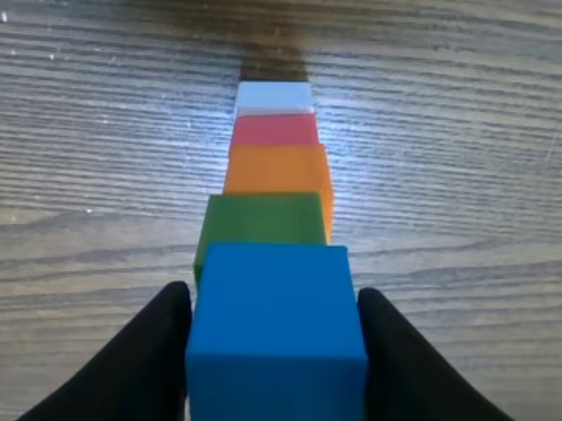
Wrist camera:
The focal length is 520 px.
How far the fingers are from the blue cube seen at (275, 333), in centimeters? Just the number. 1.8
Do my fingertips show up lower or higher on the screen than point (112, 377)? higher
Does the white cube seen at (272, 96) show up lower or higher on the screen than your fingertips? higher
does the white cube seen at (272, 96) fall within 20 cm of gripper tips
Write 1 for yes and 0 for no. 1
